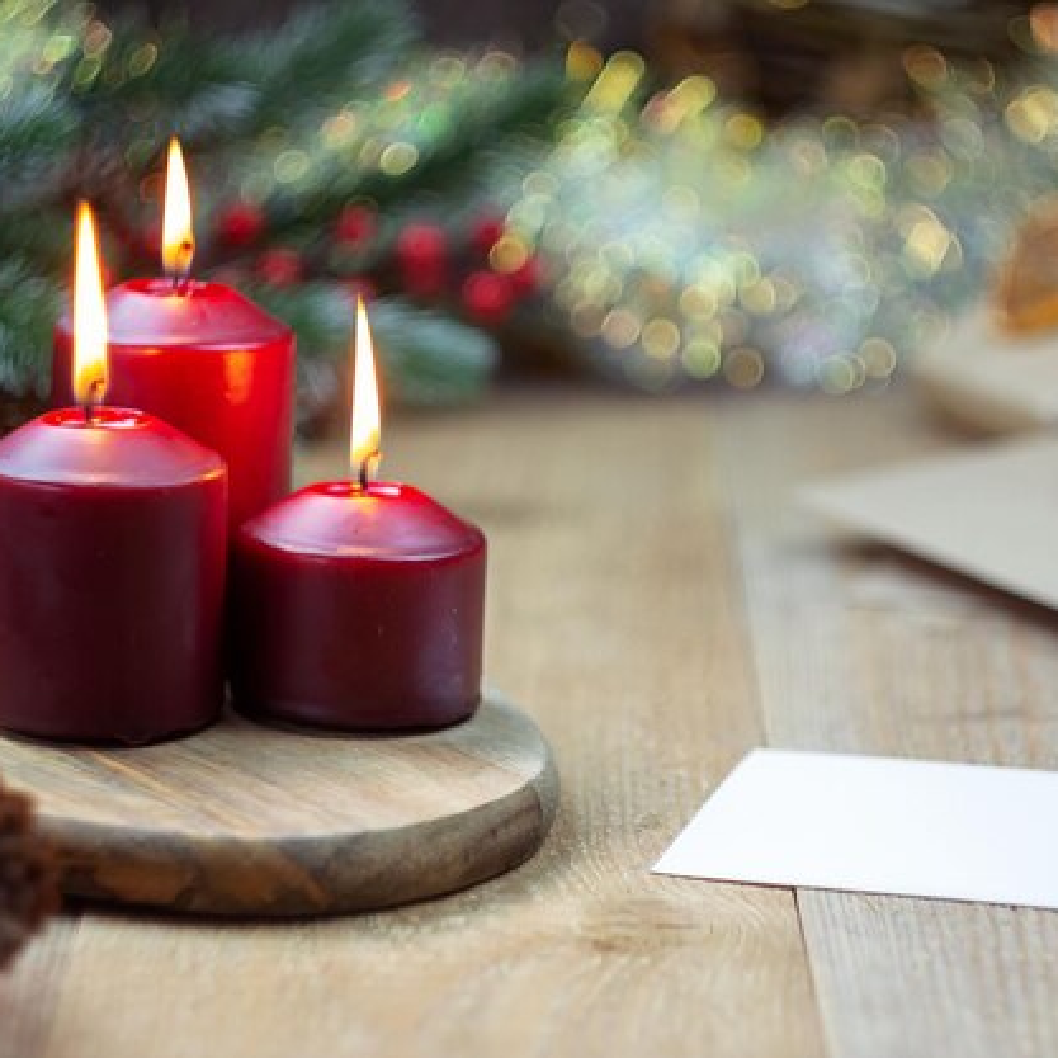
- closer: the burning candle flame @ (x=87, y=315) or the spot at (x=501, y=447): the burning candle flame @ (x=87, y=315)
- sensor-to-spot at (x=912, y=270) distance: 1.51 m
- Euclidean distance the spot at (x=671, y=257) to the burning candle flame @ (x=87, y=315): 0.56 m
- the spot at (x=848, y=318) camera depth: 1.51 m
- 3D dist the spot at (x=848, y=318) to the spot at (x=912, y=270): 0.03 m
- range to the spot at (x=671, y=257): 1.47 m
